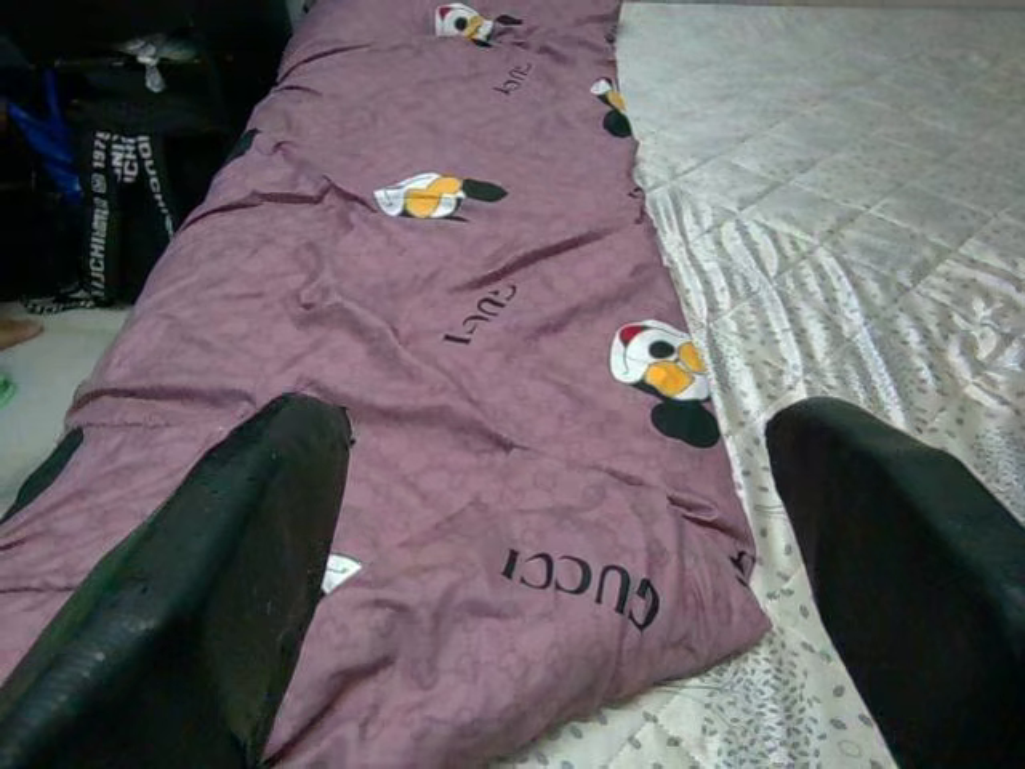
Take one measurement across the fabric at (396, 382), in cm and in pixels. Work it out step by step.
Physical size ~ 51.0 cm
Opposite edges: (87, 382), (707, 382)
Size in pixels = 707 - 87 = 620 px
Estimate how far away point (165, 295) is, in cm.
61.0
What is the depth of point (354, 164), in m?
0.755
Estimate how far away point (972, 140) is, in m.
0.868
